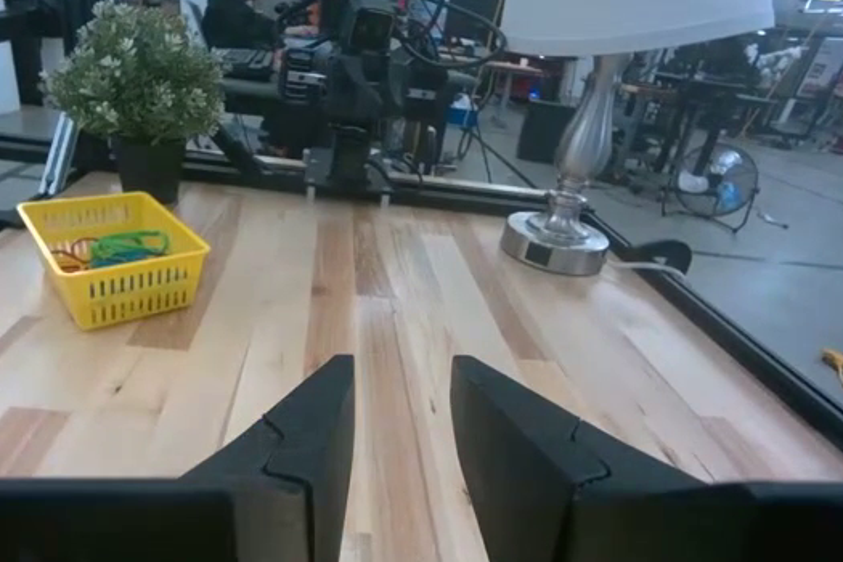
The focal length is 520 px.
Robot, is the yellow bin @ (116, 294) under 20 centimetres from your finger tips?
no

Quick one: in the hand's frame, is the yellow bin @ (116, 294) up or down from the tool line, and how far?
down 8.8 centimetres

